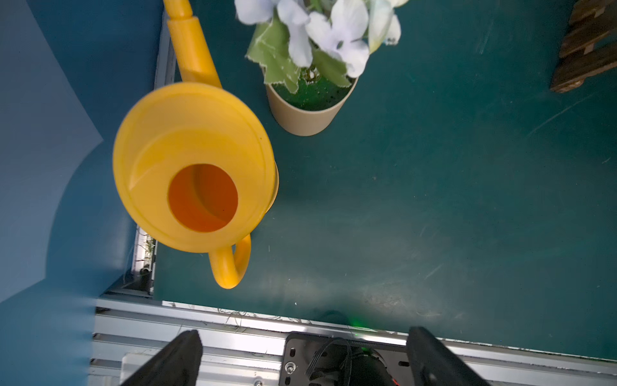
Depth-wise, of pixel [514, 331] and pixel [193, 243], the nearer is pixel [193, 243].
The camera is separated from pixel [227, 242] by 14 cm.
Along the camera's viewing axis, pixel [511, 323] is 29 cm out.
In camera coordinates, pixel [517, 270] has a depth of 29 cm.
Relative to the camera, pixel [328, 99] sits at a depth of 17 cm.
